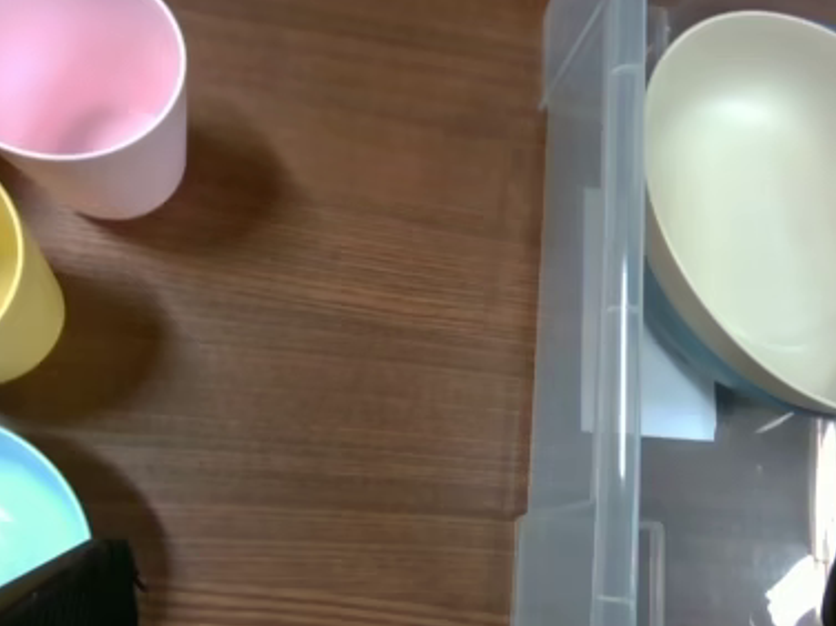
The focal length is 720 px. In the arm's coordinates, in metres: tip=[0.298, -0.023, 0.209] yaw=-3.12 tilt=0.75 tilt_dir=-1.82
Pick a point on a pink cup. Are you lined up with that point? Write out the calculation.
Pink cup: pixel (65, 105)
Going straight down, the gripper lands at: (352, 527)
Error right in the image ≈ -0.130 m
Error up in the image ≈ 0.170 m
Image right, in the arm's axes = (cos(yaw), sin(yaw)) = (cos(-3.12), sin(-3.12)) = (-1.000, -0.022)
Image up, in the arm's axes = (-sin(yaw), cos(yaw)) = (0.022, -1.000)
Move = error right × image right + error up × image up = -0.130 × (-1.000, -0.022) + 0.170 × (0.022, -1.000) = (0.134, -0.167) m
Goal = tip + move = (0.298, -0.023) + (0.134, -0.167) = (0.432, -0.190) m
Distance to move = √(0.134² + (-0.167)²) = 0.214 m
Lined up (within 0.02 m)? 0.214 ≥ 0.02, so no
